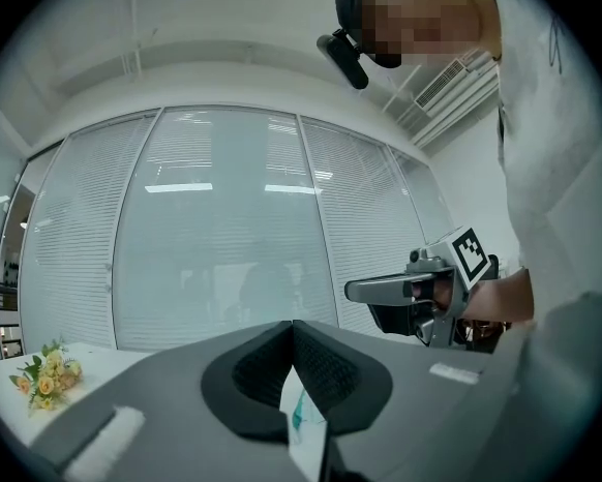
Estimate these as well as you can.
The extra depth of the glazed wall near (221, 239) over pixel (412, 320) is 0.494 m.
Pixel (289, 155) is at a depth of 0.944 m.
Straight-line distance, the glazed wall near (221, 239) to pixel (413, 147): 2.787 m.
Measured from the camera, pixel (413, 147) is 1.887 m away.
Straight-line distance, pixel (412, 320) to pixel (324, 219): 0.751 m.
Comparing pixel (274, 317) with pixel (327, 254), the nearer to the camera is pixel (274, 317).
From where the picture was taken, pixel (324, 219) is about 0.888 m away.
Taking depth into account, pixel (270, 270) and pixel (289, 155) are 0.738 m apart.
